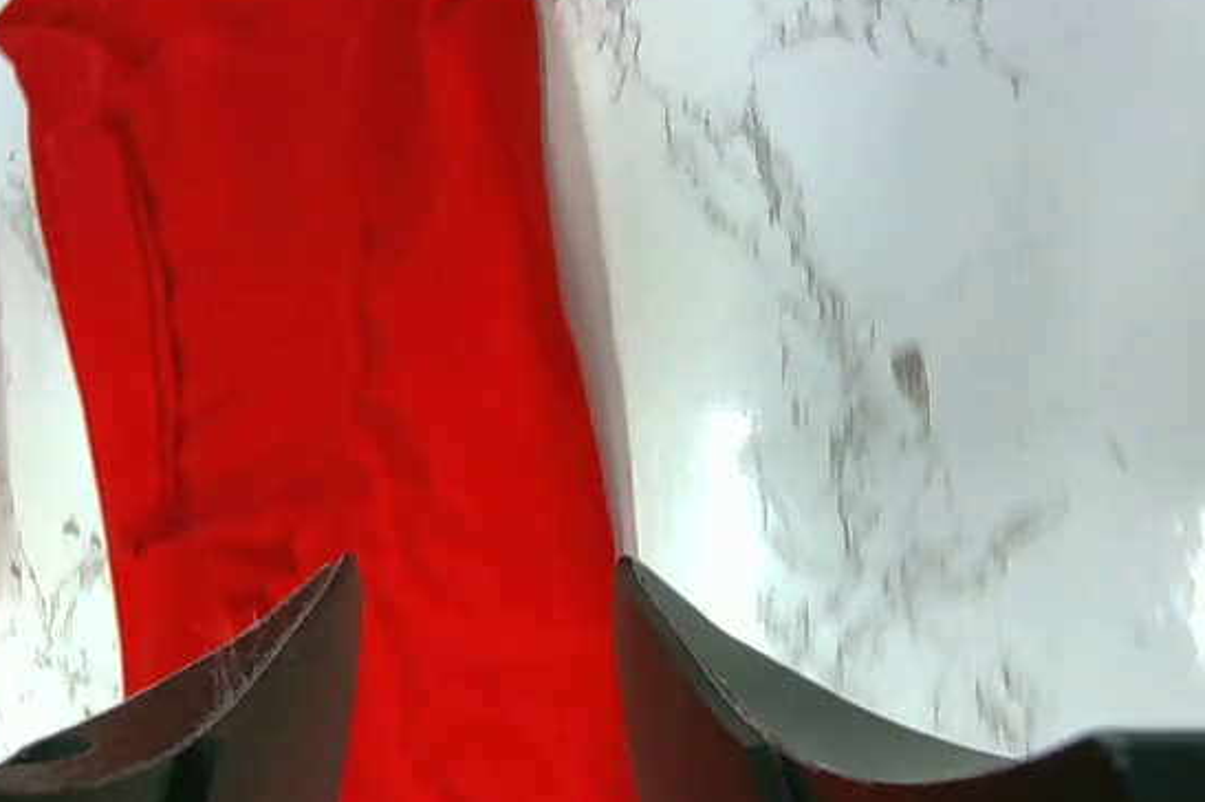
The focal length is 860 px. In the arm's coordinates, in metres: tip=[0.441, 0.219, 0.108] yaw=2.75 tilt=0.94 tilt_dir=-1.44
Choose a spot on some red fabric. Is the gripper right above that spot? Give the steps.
Red fabric: pixel (287, 124)
Going straight down, the gripper lands at: (684, 515)
Offset right in the image: about -0.130 m
Offset up in the image: about 0.117 m
Image right, in the arm's axes = (cos(yaw), sin(yaw)) = (cos(2.75), sin(2.75)) = (-0.924, 0.382)
Image up, in the arm's axes = (-sin(yaw), cos(yaw)) = (-0.382, -0.924)
Move = offset right * image right + offset up * image up = -0.130 * (-0.924, 0.382) + 0.117 * (-0.382, -0.924) = (0.075, -0.158) m
Goal = tip + move = (0.441, 0.219) + (0.075, -0.158) = (0.516, 0.061) m
Distance to move = sqrt(0.075^2 + (-0.158)^2) = 0.175 m
Lined up (within 0.02 m)? 0.175 >= 0.02, so no
